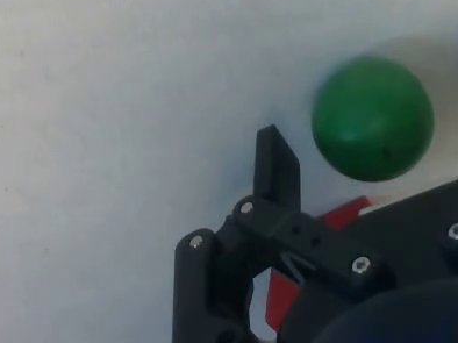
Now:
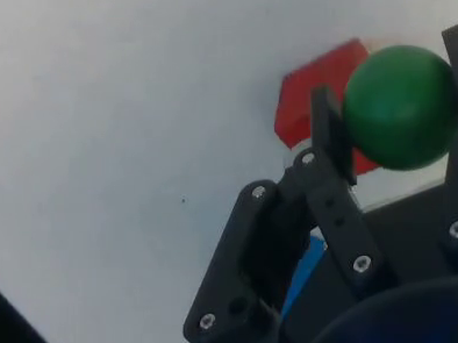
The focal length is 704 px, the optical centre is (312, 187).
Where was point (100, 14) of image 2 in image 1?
[49, 178]
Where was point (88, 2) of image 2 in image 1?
[34, 166]
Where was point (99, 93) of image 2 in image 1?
[54, 259]
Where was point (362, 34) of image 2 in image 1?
[370, 192]
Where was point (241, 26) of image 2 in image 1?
[222, 186]
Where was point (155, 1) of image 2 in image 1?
[115, 163]
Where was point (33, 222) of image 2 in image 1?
out of view
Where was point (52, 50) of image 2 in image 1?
out of view
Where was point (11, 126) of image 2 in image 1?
out of view
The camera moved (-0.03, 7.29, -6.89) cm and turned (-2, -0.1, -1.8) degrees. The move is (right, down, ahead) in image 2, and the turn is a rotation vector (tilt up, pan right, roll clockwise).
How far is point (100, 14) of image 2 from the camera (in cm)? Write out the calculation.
Same point in image 1: (49, 178)
Lens distortion: small
Corrected for the turn = (49, 178) rotated by (2, 0.1, 1.8) degrees = (51, 145)
Parallax in y = 145 - 14 = 131 px
Pixels from centre = 145 - 187 = -42 px
Depth = (focal length * move down - pixels from centre * move ahead) / parallax = (704 * 7.29 - (-42) * (-6.89)) / 131 = (5132.16 - 289.38) / 131 = 4842.78 / 131 = 37.0 cm
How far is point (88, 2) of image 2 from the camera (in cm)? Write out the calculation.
Same point in image 1: (34, 166)
Lens distortion: small
Corrected for the turn = (34, 166) rotated by (2, 0.1, 1.8) degrees = (36, 133)
Parallax in y = 133 - 2 = 131 px
Pixels from centre = 133 - 187 = -54 px
Depth = (focal length * move down - pixels from centre * move ahead) / parallax = (704 * 7.29 - (-54) * (-6.89)) / 131 = (5132.16 - 372.06) / 131 = 4760.1 / 131 = 36.3 cm
